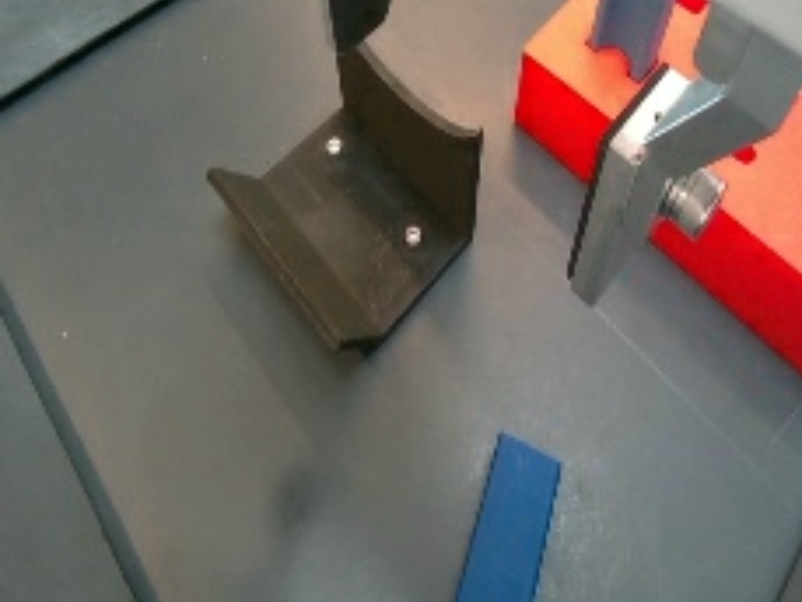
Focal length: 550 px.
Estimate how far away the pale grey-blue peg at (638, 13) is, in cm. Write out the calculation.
Physical span ≈ 4.0 cm
Endpoints: (601, 2), (668, 23)
Span in the image = sqrt((668 - 601)^2 + (23 - 2)^2) = 70 px
Distance from the camera = focal length * physical span / span in the image = 550 * 4.0 / 70 = 31.4 cm
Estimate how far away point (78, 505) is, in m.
0.259
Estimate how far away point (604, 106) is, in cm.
32.7
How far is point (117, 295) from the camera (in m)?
0.323
